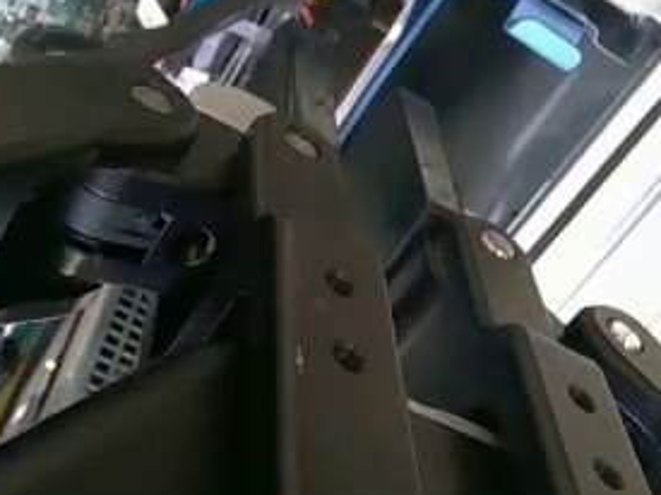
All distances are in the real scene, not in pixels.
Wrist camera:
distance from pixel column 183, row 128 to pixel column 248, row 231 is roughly 0.016 meters
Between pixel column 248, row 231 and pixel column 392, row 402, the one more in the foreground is pixel column 392, row 402.
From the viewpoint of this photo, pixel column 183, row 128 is 0.110 meters away.
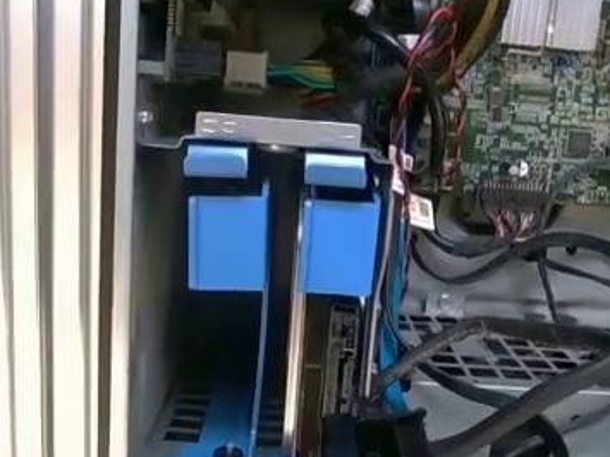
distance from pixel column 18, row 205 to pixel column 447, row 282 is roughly 0.215 meters
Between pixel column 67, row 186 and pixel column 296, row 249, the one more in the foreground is pixel column 296, row 249.
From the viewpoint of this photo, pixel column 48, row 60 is 0.323 meters away.
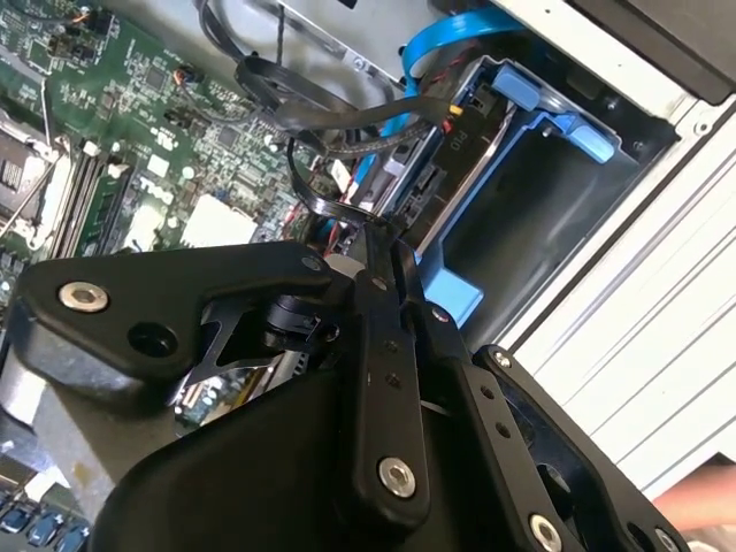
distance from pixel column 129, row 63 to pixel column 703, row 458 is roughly 0.543 meters
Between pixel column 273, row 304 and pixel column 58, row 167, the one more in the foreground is pixel column 273, row 304.
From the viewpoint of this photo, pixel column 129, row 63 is 0.299 meters away.
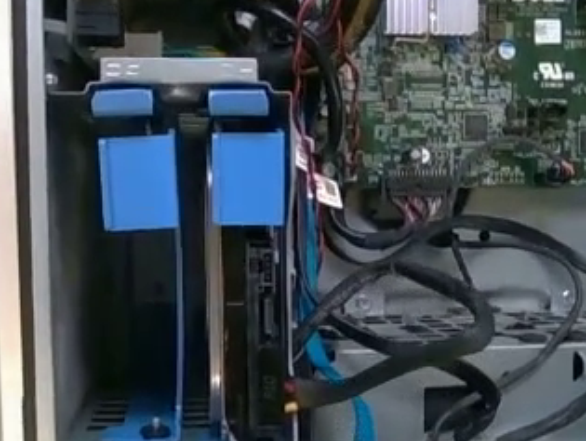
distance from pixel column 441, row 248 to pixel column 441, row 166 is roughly 0.039 meters
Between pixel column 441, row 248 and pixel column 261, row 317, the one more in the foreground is pixel column 261, row 317.
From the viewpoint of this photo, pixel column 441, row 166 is 0.358 meters away.
